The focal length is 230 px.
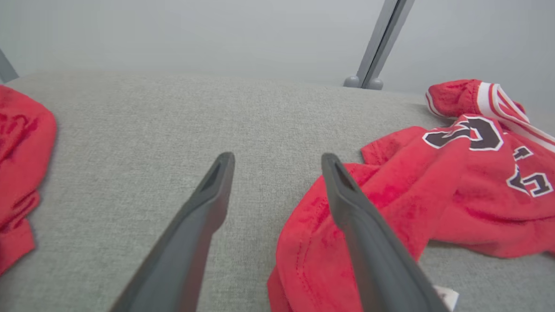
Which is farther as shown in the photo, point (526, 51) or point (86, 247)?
point (526, 51)

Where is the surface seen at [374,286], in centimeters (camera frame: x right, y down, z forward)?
(2.4, 3.3, 5.9)

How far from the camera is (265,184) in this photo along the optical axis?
0.197m

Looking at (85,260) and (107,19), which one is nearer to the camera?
(85,260)

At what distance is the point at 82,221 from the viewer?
0.539 feet

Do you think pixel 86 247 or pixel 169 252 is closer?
pixel 169 252

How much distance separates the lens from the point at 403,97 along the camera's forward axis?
338mm

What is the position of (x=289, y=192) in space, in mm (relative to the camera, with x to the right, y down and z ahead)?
(11, 30, 194)

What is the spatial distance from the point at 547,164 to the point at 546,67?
0.666m

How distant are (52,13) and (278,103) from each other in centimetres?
62.0

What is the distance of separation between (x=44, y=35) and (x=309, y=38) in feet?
2.128

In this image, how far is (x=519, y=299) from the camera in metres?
0.151

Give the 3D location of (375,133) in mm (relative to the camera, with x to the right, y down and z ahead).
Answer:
(111, -25, 257)

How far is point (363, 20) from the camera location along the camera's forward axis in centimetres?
51.2

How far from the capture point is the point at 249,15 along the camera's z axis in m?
0.509

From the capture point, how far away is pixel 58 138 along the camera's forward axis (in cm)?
21.5

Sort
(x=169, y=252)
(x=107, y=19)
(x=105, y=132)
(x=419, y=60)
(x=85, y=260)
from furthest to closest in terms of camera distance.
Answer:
(x=419, y=60) > (x=107, y=19) > (x=105, y=132) > (x=85, y=260) > (x=169, y=252)

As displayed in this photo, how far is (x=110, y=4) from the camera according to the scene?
49.5cm

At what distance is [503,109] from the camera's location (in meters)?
0.238

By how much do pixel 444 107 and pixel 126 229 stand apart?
35.8 cm

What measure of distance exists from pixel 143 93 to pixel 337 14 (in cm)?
44.6

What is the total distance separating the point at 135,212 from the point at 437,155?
0.232m

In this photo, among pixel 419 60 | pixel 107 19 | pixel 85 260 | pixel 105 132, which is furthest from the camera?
pixel 419 60
